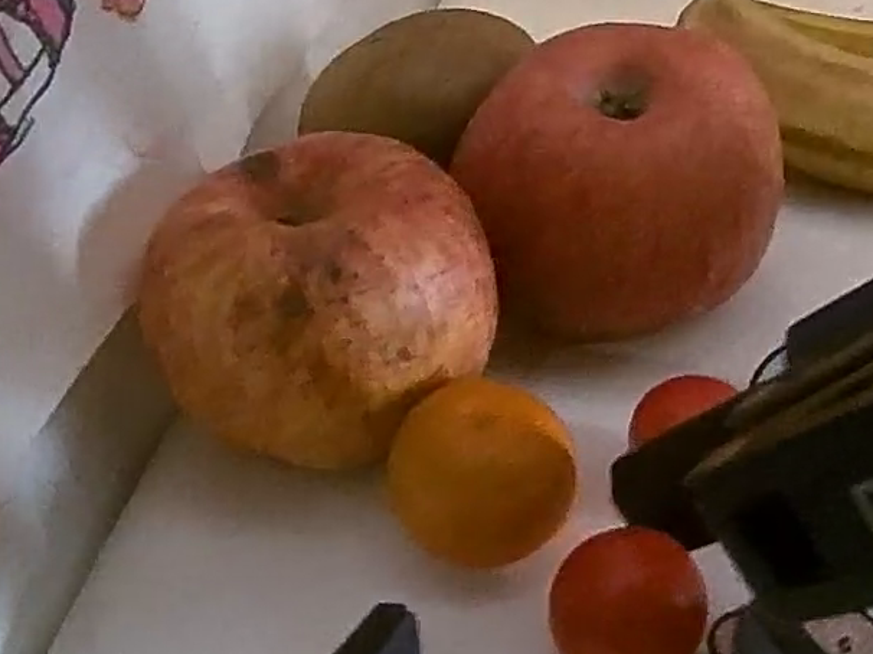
Placing ten identical items end to end, which would make the longer row: ten of the apple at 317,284 or the small red tomato at 628,589?
A. the small red tomato
B. the apple
B
Poking the apple so it drifts away from the small red tomato at 628,589: left or right side, as the camera sees it?
A. left
B. right
B
If a spotlight crossed the photo starting at the left edge, would it light the small red tomato at 628,589 after or before lighting the centre?
A. before
B. after
B
As a shutter curtain closes across the frame starting from the right, which is hidden last, the apple or the small orange fruit at 484,460?
A. the small orange fruit
B. the apple
B
